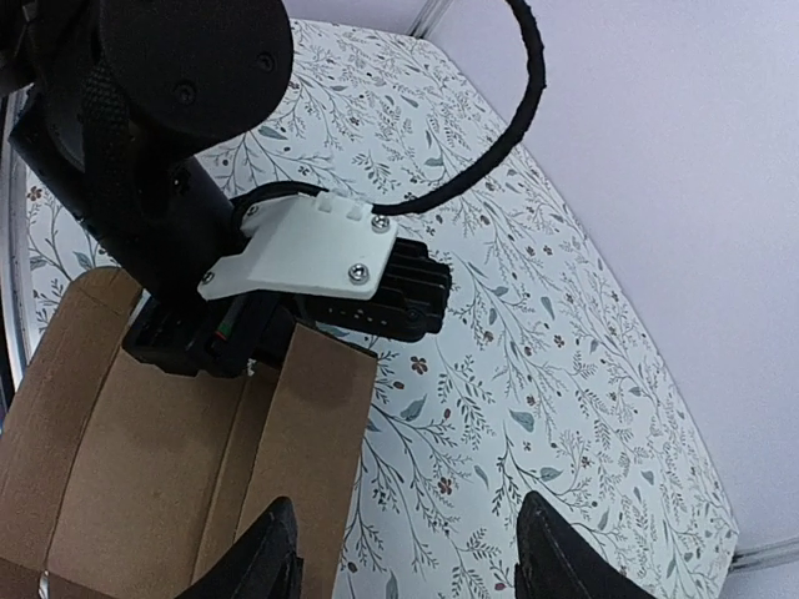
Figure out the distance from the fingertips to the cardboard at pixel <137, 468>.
~0.196 metres
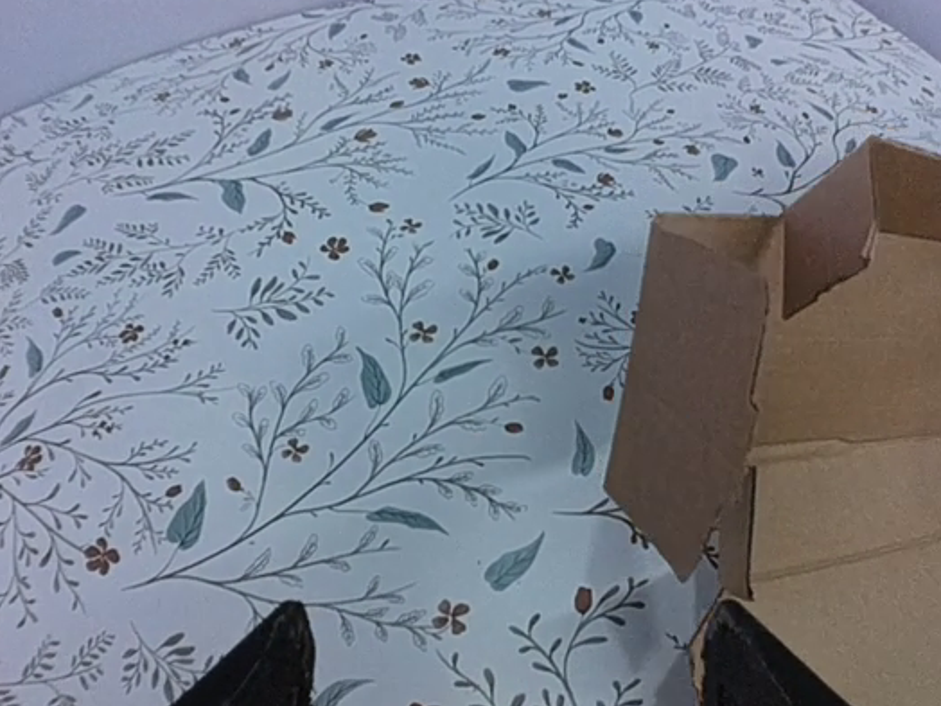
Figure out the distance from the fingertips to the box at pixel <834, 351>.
~0.180 metres
